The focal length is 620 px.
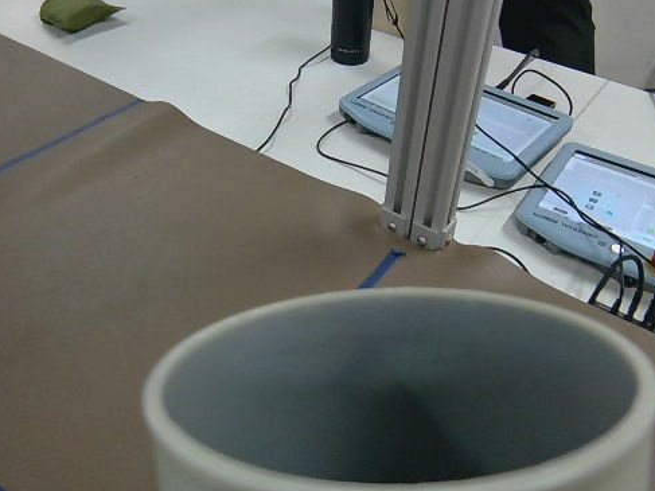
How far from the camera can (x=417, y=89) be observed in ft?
1.614

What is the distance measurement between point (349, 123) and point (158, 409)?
0.880 m

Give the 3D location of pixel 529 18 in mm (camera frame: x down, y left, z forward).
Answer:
(-493, -437, 1344)

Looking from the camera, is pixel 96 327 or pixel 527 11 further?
pixel 527 11

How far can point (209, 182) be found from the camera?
0.654 metres

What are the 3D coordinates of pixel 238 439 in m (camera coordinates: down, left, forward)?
(0.042, 0.019, 0.134)

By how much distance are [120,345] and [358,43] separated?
76.6cm

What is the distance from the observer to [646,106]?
103.0cm

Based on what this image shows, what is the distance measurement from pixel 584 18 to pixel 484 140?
66.2 centimetres

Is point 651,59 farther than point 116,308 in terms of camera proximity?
Yes

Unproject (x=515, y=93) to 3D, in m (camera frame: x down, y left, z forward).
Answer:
(-0.253, -0.313, 1.029)

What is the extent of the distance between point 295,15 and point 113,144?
2.270 feet

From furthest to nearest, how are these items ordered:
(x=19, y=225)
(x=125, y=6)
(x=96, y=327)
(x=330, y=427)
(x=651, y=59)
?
1. (x=651, y=59)
2. (x=125, y=6)
3. (x=19, y=225)
4. (x=96, y=327)
5. (x=330, y=427)

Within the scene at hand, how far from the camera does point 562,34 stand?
4.295 feet

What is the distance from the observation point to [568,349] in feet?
0.411

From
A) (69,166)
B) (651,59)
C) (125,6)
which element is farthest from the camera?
(651,59)

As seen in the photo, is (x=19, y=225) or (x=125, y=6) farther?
(x=125, y=6)

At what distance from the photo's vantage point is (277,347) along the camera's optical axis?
0.454 feet

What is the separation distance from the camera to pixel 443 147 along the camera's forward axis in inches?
20.07

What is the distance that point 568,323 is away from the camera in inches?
4.89

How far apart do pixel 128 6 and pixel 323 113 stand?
0.563m

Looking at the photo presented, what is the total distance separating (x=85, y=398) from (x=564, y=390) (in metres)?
0.400

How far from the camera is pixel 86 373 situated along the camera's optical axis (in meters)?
0.467
